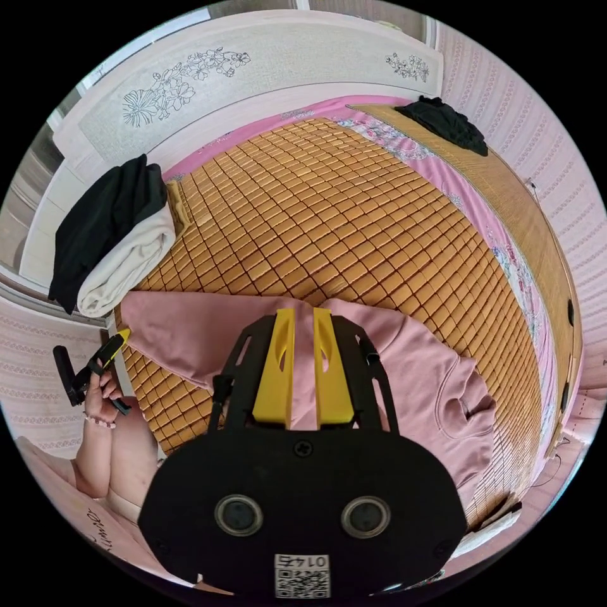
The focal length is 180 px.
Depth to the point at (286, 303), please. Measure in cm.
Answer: about 23.5 cm
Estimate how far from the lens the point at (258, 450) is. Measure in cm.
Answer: about 4.2 cm
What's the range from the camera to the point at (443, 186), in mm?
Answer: about 307 mm
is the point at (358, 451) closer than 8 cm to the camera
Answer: yes
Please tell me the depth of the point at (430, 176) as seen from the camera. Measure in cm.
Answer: about 31.4 cm
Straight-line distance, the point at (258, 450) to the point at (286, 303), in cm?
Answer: about 20.0 cm
